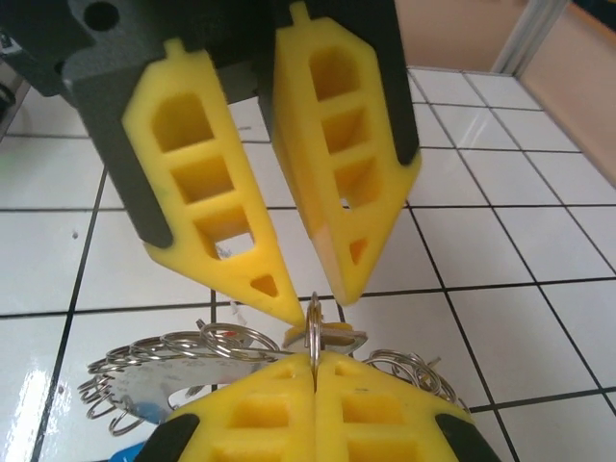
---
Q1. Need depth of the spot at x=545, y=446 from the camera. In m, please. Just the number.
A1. 0.266

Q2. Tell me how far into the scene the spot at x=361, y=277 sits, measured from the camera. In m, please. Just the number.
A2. 0.090

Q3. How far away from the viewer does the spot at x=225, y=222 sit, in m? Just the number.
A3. 0.086

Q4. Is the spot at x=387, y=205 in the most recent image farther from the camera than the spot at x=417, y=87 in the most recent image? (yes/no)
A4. no

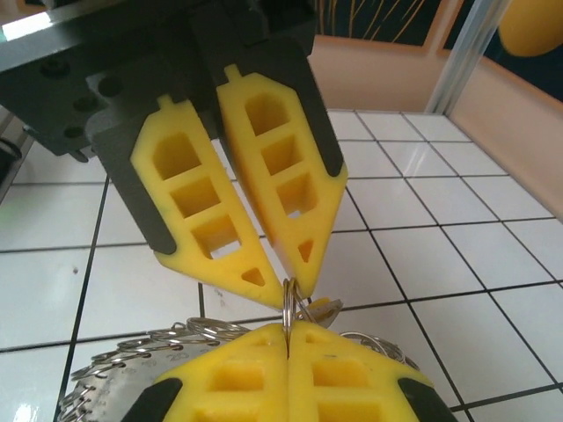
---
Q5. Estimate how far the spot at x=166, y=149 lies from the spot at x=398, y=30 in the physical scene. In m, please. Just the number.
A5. 0.669

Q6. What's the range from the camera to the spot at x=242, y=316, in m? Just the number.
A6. 0.308

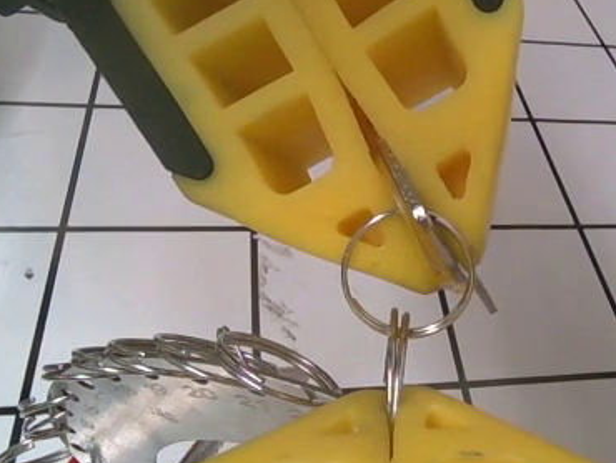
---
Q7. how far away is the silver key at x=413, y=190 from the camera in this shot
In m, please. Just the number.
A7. 0.086

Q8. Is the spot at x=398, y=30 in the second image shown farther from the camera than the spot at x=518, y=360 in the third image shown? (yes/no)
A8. yes

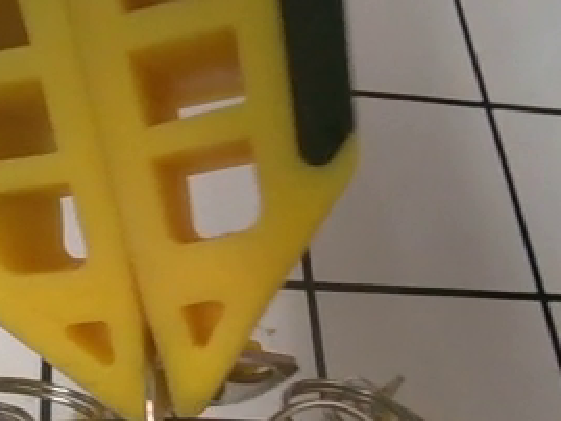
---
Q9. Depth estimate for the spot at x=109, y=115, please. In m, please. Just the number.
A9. 0.083

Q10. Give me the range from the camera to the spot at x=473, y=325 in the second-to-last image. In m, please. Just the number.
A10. 0.345

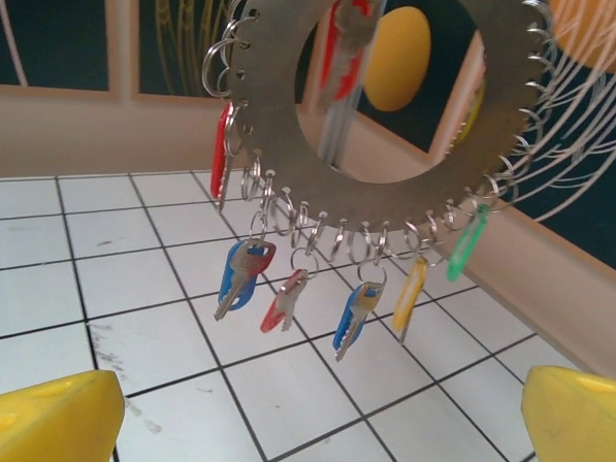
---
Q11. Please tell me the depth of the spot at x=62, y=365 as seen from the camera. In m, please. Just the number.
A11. 0.349

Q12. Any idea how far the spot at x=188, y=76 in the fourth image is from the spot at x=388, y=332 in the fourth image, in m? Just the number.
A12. 0.244

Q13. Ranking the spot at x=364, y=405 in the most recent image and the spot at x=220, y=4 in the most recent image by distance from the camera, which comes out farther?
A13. spot at x=220, y=4 in the most recent image

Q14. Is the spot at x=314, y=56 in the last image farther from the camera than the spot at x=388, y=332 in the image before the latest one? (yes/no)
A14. yes

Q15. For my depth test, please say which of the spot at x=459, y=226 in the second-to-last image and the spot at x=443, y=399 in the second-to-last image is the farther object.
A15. spot at x=459, y=226 in the second-to-last image

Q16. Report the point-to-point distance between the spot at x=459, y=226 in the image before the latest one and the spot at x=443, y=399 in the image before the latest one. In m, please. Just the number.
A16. 0.080

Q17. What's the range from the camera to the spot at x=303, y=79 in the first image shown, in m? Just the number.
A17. 0.078

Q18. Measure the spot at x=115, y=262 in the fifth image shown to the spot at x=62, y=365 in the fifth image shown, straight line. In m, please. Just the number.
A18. 0.148

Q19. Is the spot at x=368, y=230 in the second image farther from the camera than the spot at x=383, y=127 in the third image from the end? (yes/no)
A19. yes

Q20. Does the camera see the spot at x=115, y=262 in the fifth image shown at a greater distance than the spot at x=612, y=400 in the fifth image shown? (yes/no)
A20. yes

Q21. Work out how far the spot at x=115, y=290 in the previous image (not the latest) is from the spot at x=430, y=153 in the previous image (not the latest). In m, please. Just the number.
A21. 0.303

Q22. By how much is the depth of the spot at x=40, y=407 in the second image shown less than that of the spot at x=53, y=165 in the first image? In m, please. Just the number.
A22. 0.119

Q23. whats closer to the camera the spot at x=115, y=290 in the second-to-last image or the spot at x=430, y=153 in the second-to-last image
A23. spot at x=115, y=290 in the second-to-last image

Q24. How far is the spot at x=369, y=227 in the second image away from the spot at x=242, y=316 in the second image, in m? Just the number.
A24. 0.196

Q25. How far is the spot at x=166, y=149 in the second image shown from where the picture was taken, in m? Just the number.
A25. 0.090

